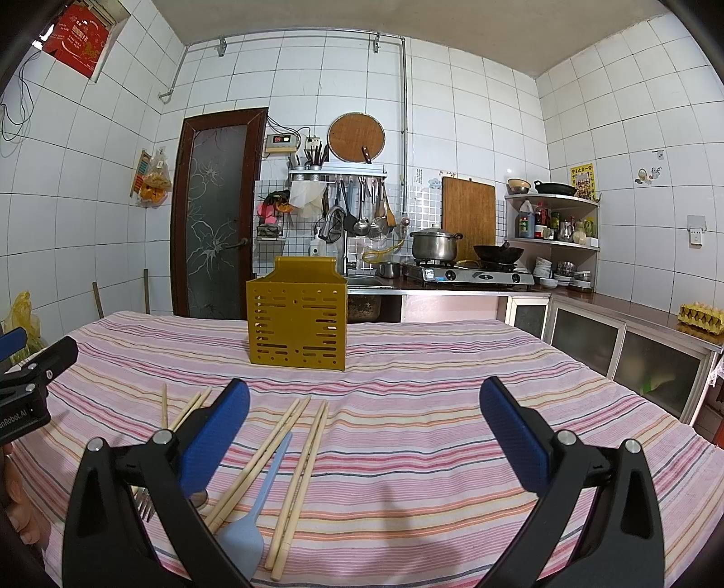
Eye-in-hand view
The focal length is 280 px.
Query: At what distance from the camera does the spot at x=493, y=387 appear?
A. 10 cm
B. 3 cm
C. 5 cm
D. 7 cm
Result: A
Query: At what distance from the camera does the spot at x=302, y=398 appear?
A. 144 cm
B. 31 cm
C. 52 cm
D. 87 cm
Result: B
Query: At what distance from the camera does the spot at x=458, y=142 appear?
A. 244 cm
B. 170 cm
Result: B
